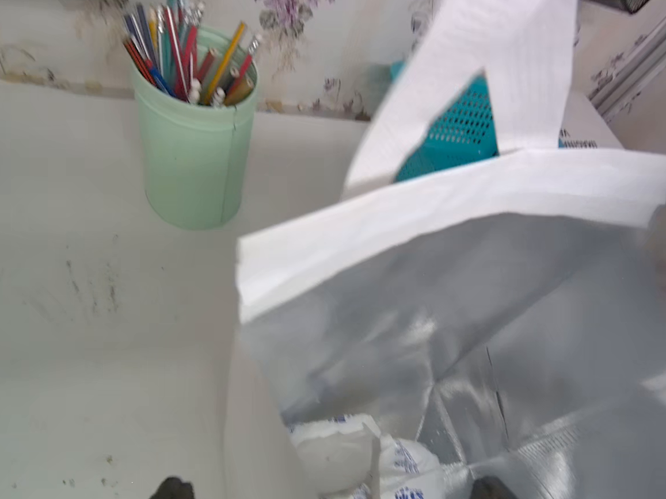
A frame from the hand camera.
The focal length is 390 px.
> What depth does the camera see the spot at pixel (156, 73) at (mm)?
328 mm from the camera.
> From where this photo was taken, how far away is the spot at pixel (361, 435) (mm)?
324 mm or so.
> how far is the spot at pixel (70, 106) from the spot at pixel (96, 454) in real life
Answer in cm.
My estimate is 37 cm.
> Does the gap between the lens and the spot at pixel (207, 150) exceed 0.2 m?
Yes.
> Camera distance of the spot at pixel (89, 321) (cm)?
35 cm from the camera.
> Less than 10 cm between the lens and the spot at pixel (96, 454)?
No.
